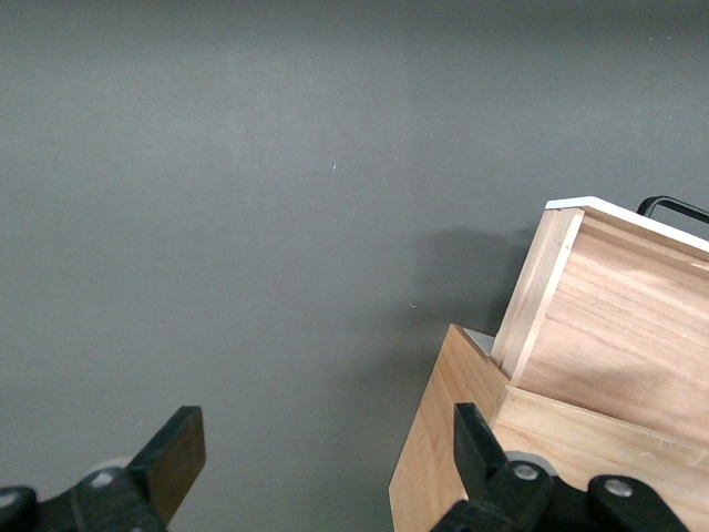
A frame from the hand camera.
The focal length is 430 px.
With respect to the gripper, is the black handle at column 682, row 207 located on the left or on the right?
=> right
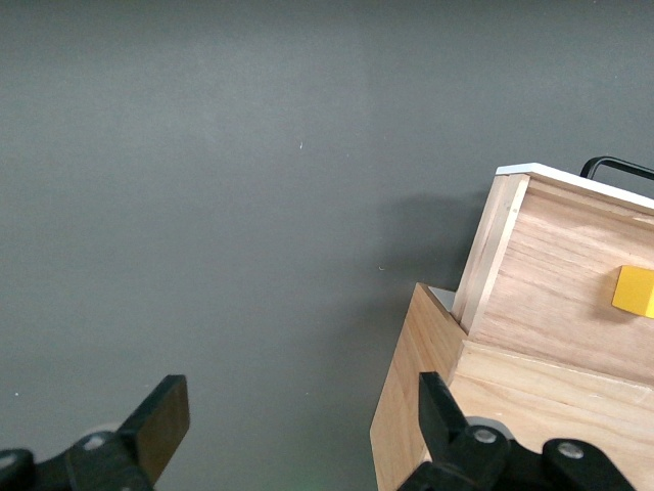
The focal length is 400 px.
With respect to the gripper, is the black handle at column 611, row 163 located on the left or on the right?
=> right
